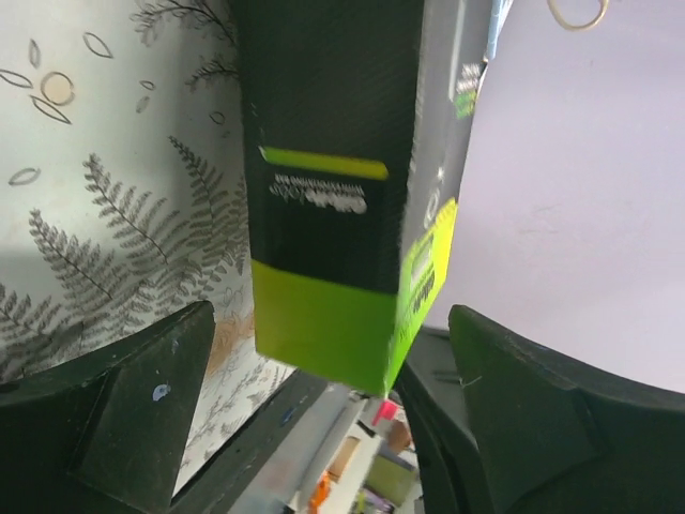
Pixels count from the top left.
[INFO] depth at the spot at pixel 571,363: 9.1 cm
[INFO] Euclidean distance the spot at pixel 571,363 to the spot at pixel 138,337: 10.3 cm
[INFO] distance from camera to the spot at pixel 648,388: 7.5 cm
